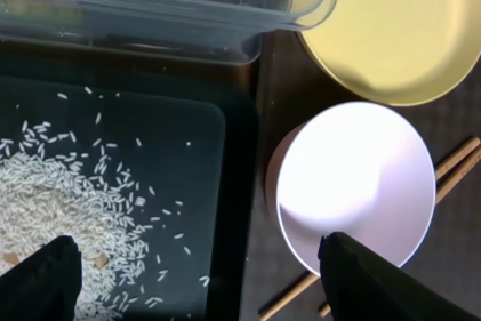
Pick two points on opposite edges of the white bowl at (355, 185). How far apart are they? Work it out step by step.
Actual size: about 10.9 cm
Edges: (275, 195), (434, 177)
Size in pixels = sqrt((434 - 275)^2 + (195 - 177)^2) = 160 px
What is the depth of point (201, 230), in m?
0.265
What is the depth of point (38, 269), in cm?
7.3
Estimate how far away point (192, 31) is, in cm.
22.9
